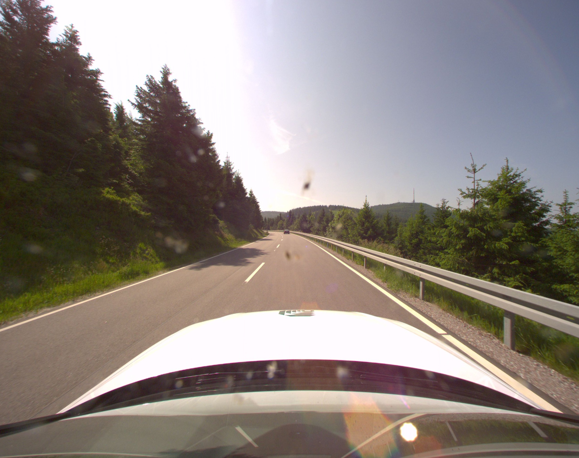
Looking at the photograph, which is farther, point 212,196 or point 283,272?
point 212,196

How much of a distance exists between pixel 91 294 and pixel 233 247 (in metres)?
15.1

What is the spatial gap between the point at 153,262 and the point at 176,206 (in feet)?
26.0

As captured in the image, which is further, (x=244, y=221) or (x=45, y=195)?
(x=244, y=221)

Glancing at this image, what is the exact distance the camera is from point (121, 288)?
6348 mm

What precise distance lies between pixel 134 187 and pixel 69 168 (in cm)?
1155

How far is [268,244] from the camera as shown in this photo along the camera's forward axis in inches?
944

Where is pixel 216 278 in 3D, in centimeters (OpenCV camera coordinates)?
(-256, 165, 719)

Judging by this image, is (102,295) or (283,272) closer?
(102,295)

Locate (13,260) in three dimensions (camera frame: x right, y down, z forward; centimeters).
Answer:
(-841, 96, 650)

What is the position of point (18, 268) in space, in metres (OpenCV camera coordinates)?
(-8.13, 1.19, 6.40)

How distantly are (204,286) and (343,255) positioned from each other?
870 centimetres

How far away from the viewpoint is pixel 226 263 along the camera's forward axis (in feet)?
34.6

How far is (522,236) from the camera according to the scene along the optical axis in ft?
42.2

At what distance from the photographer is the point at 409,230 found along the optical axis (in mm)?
31434

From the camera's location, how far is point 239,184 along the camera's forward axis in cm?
3939

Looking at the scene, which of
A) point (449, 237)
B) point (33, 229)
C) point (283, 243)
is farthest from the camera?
point (283, 243)

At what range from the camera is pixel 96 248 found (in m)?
9.14

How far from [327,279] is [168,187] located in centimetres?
1615

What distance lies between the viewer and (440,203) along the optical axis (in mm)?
23575

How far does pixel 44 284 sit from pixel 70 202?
15.5 ft

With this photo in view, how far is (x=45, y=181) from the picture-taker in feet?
31.5

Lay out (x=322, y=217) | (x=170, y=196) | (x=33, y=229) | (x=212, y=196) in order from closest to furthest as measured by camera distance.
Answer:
(x=33, y=229), (x=170, y=196), (x=212, y=196), (x=322, y=217)
